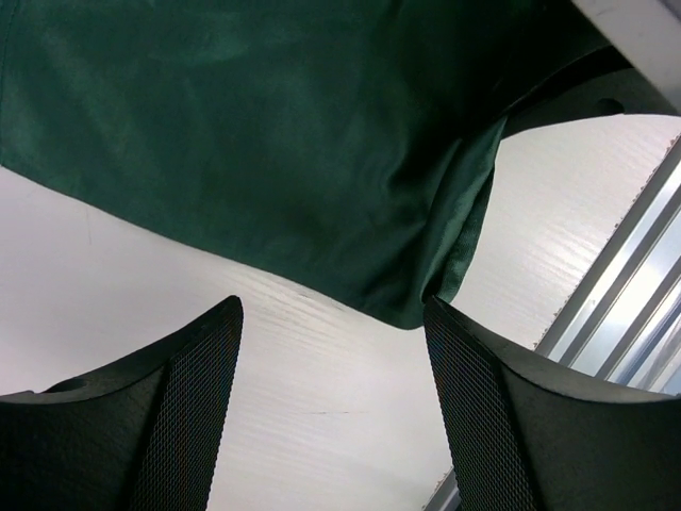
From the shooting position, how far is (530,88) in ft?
0.479

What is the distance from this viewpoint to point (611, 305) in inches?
9.83

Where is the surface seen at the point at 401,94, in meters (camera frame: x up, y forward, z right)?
(0.077, 0.197, 0.028)

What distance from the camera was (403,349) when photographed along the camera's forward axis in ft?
0.785

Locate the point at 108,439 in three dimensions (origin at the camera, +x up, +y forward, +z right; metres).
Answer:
(-0.028, 0.064, -0.036)

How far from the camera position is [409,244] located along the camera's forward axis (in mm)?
216

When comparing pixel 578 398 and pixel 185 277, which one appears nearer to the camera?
pixel 578 398

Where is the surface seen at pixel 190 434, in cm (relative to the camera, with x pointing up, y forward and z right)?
(-4.2, 9.8, -3.6)

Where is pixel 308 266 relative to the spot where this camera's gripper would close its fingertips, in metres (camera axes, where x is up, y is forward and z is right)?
(0.014, 0.066, -0.014)

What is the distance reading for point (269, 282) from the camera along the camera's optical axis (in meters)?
0.217

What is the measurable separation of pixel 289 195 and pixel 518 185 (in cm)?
12.0

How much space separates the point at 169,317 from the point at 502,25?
0.705 feet

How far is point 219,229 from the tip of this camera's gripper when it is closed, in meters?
0.084

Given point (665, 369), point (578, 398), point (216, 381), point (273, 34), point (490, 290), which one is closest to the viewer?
point (578, 398)

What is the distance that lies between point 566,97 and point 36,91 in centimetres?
20.9

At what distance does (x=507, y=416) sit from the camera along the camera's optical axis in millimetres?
81

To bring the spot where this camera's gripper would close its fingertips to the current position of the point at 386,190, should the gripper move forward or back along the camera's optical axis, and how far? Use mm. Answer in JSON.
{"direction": "forward", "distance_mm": 59}

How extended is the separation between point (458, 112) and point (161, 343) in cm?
16.8

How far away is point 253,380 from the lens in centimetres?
23.1

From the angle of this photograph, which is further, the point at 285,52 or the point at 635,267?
the point at 635,267

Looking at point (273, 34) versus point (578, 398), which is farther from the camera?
point (273, 34)

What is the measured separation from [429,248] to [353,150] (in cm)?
6.3

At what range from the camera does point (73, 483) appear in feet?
0.197

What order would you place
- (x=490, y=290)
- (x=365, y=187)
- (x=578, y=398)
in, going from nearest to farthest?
(x=578, y=398), (x=365, y=187), (x=490, y=290)

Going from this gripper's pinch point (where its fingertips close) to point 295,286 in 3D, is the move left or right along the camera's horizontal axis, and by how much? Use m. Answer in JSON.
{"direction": "left", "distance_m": 0.021}

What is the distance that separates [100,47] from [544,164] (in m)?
0.217

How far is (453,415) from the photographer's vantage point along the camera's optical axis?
0.388ft
